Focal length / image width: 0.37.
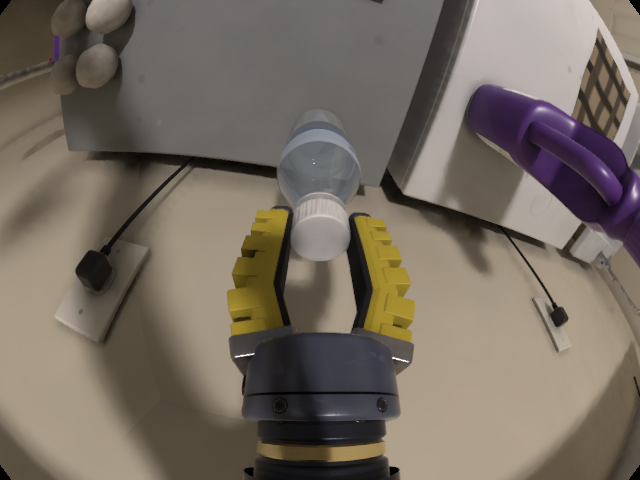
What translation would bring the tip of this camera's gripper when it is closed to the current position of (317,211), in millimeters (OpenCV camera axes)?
(-1, -15, -7)

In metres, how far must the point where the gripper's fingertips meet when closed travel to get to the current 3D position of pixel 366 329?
0.058

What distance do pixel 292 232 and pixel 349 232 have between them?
0.096ft

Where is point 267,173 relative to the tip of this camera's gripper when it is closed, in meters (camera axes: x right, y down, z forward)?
(-0.089, -0.114, 0.259)

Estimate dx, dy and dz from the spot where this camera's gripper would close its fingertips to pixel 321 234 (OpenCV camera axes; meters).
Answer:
(0.001, -0.004, -0.001)

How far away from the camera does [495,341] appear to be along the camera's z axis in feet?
0.704

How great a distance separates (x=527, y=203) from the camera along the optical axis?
1.112 ft

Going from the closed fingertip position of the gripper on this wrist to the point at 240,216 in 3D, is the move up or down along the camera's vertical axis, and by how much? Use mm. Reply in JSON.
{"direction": "up", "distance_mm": 31}

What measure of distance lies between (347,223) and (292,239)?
0.030 metres

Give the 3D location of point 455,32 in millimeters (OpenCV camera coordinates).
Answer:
(185, -283, 194)

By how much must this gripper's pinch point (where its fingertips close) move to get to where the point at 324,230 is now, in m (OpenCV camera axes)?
(0.002, -0.006, -0.003)

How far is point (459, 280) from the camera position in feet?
0.938

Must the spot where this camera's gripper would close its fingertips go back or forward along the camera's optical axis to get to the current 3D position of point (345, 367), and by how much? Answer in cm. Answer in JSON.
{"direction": "back", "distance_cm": 7.0}

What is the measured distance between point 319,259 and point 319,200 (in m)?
0.033

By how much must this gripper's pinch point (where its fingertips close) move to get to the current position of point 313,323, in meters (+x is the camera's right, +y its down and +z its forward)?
(-0.006, 0.072, 0.075)

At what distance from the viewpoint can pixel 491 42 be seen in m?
0.173

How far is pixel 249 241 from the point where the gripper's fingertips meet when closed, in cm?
3.8

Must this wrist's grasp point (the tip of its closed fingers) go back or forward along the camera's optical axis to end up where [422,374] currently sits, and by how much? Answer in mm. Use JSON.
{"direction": "forward", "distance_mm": 53}

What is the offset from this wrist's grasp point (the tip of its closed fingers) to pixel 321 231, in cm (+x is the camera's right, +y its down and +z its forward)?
(0.1, -0.6, -0.3)

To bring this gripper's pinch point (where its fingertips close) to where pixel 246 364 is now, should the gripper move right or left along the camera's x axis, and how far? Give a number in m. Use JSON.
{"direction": "left", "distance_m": 0.024}
